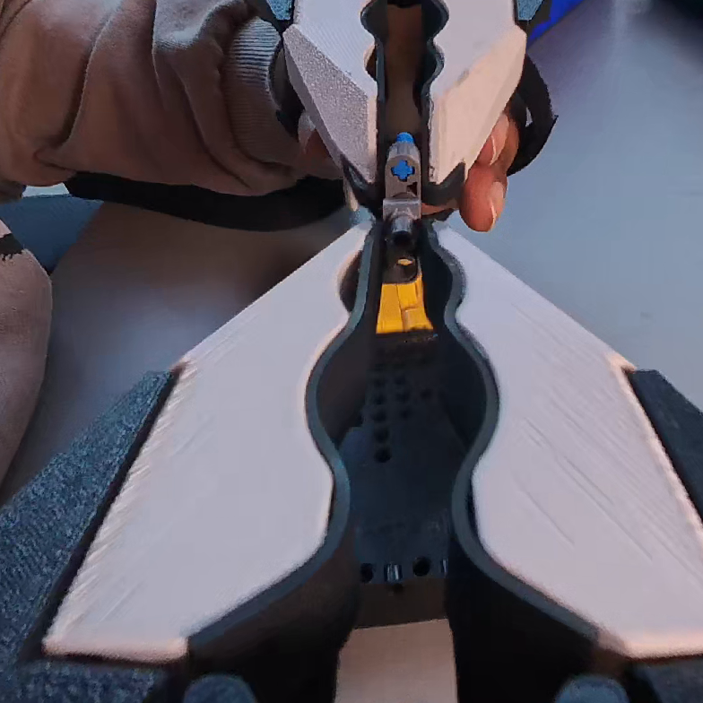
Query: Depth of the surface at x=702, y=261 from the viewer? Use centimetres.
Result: 32.6 centimetres or so.
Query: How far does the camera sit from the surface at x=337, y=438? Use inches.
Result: 4.2 inches or so.
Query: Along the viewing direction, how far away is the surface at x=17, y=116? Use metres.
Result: 0.378 metres.
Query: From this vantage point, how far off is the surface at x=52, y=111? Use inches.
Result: About 14.8 inches.
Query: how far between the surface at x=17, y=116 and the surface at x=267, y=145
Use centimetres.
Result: Somewhere around 13.5 centimetres.
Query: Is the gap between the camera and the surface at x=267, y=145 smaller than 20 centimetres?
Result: No
